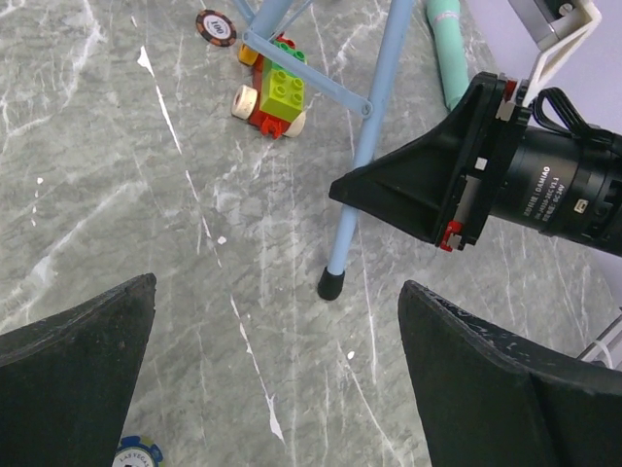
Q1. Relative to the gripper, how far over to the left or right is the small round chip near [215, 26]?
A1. left 6.9 cm

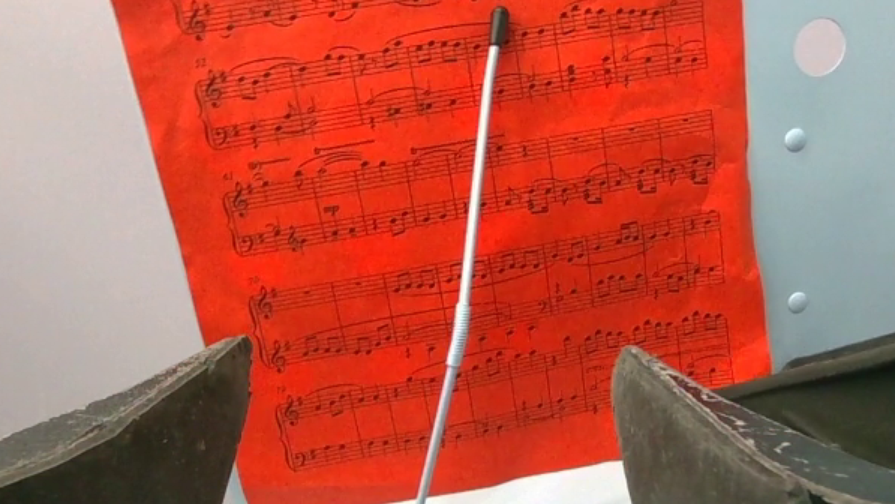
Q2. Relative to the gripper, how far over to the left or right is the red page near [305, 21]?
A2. left 4.6 cm

